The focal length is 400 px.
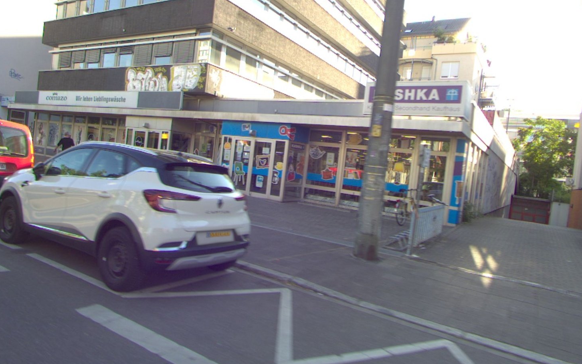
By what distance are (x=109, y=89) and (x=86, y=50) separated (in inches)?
154

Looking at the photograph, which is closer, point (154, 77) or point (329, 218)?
point (329, 218)

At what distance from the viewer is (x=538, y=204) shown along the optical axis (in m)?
38.0

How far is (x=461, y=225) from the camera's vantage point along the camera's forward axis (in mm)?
12629

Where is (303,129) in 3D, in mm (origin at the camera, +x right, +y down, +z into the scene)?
(462, -1899, 14905)

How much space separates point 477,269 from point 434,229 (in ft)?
6.61

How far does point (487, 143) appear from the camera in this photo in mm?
16321

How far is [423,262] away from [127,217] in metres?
5.49

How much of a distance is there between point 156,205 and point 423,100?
953 centimetres

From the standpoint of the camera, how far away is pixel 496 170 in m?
21.3

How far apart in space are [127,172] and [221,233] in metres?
1.36

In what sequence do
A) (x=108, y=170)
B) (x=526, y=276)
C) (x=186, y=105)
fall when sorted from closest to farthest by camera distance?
(x=108, y=170), (x=526, y=276), (x=186, y=105)

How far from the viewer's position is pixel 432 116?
1149 centimetres

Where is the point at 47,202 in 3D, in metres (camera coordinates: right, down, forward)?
(-3.21, 0.26, 5.20)

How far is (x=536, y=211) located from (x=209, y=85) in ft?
115

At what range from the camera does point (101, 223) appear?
178 inches

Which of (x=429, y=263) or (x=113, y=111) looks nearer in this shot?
(x=429, y=263)

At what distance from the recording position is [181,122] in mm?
17844

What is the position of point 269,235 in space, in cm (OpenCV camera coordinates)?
(-47, 113, 882)

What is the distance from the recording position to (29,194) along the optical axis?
218 inches

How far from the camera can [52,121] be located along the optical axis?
88.7 feet

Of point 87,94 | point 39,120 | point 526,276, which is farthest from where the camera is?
point 39,120

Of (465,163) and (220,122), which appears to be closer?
(465,163)
